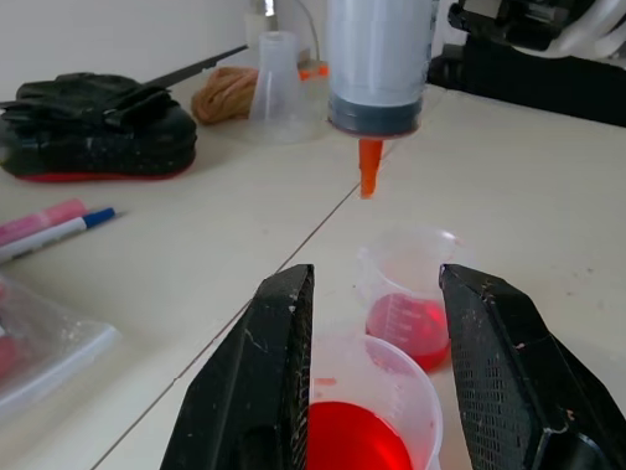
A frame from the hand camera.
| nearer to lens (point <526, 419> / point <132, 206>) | Point <526, 419> |
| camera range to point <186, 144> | 57 centimetres |
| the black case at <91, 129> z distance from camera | 52 centimetres |
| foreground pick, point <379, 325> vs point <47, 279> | Point <379, 325> |
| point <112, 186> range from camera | 54 centimetres |
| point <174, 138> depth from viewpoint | 55 centimetres |
